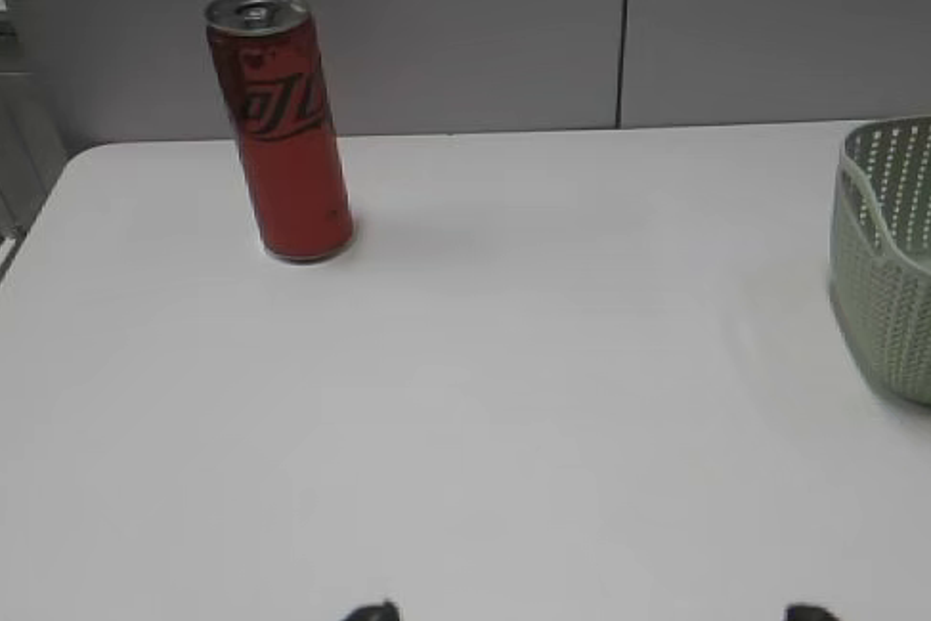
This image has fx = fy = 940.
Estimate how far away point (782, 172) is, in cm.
63.0
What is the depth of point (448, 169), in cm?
62.4
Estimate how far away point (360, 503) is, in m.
0.427
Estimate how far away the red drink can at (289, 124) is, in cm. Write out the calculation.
True span ≈ 5.1 cm
Edge pixels: (236, 136), (332, 116)
Apparent span = √((332 − 236)² + (136 − 116)²) = 98 px
Distance from the camera = focal length × true span / apparent span = 940 × 5.1 / 98 = 48.9 cm
